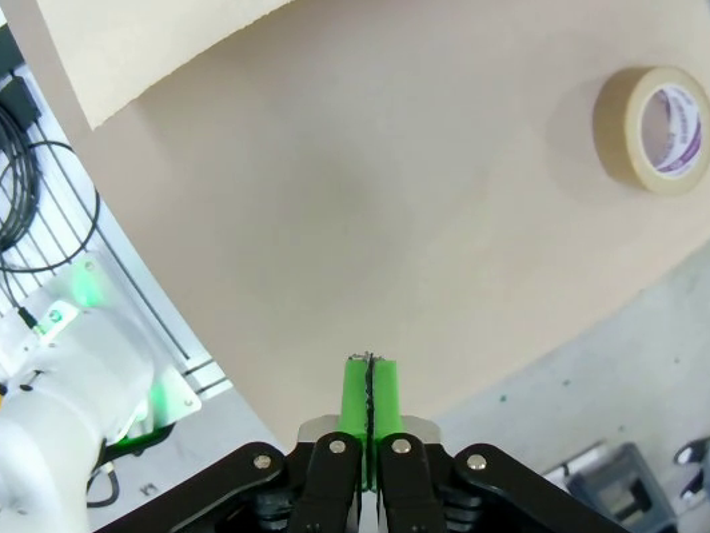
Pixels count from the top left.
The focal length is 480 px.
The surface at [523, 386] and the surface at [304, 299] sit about 1.220 metres from each other.
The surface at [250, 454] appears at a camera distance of 0.100 metres.
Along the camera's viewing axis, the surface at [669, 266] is 0.428 metres out.
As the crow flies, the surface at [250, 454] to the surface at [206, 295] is 0.309 metres.
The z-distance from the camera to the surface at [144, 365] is 0.532 metres.
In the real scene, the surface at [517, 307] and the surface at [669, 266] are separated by 0.182 metres, point to point.
